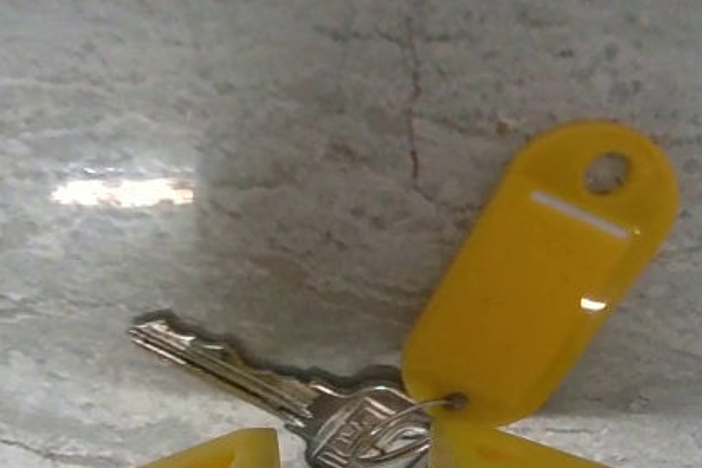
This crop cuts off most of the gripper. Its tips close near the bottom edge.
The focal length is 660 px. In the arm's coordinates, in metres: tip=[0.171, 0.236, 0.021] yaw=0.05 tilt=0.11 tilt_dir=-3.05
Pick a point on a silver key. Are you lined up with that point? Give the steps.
Silver key: at (244, 374)
Going straight down, the gripper lands at: (359, 409)
Error right in the image ≈ -0.018 m
Error up in the image ≈ 0.005 m
Image right, in the arm's axes = (cos(yaw), sin(yaw)) = (cos(0.05), sin(0.05)) = (0.999, 0.050)
Image up, in the arm's axes = (-sin(yaw), cos(yaw)) = (-0.050, 0.999)
Move = error right × image right + error up × image up = -0.018 × (0.999, 0.050) + 0.005 × (-0.050, 0.999) = (-0.018, 0.004) m
New position = tip + move = (0.171, 0.236) + (-0.018, 0.004) = (0.153, 0.240) m
Distance to move = √((-0.018)² + 0.004²) = 0.018 m
Lined up (within 0.02 m)? 0.018 < 0.02, so yes
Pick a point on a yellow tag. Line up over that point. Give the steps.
Yellow tag: at (546, 265)
Going straight down, the gripper lands at: (359, 409)
Error right in the image ≈ 0.024 m
Error up in the image ≈ 0.028 m
Image right, in the arm's axes = (cos(yaw), sin(yaw)) = (cos(0.05), sin(0.05)) = (0.999, 0.050)
Image up, in the arm's axes = (-sin(yaw), cos(yaw)) = (-0.050, 0.999)
Move = error right × image right + error up × image up = 0.024 × (0.999, 0.050) + 0.028 × (-0.050, 0.999) = (0.023, 0.029) m
New position = tip + move = (0.171, 0.236) + (0.023, 0.029) = (0.194, 0.265) m
Distance to move = √(0.023² + 0.029²) = 0.037 m
Lined up to begin with (within 0.02 m)? 0.037 ≥ 0.02, so no
